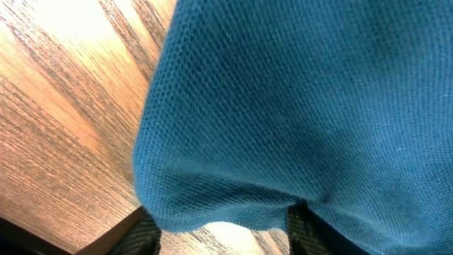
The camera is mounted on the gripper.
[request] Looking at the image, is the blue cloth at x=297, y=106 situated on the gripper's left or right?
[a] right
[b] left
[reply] [a]
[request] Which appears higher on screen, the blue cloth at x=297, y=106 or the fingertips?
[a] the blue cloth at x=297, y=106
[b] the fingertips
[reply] [a]
